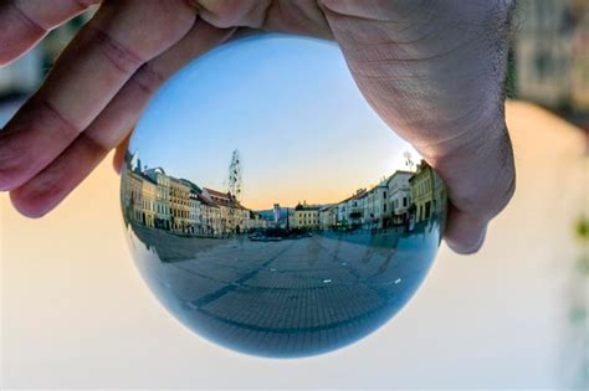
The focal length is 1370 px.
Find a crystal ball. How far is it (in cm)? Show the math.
Location: (277, 200)
Edges: (170, 78), (382, 324)
Span in pixels = sqrt((382 - 170)^2 + (324 - 78)^2) = 325 px
Physical span ≈ 9.0 cm
Distance = focal length * physical span / span in pixels = 1370 * 9.0 / 325 = 37.9 cm
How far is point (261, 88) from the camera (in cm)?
37.7
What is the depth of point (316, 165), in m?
0.37
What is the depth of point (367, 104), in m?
0.39
